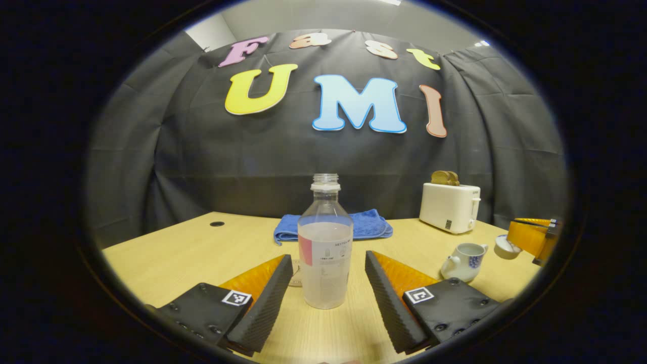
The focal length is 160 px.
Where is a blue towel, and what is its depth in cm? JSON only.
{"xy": [371, 228], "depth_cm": 45.8}
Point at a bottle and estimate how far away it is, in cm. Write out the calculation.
Pixel: (324, 224)
Edges: (298, 241), (352, 241)
Apparent size = 352 - 298 = 54 px
Physical size ≈ 5.6 cm
Depth = focal length × physical size / apparent size = 160 × 5.6 / 54 = 16.6 cm
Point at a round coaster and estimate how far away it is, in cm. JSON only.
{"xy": [295, 281], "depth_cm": 23.8}
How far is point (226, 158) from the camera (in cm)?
59.0
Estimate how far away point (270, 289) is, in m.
0.08
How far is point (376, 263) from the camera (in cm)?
11.4
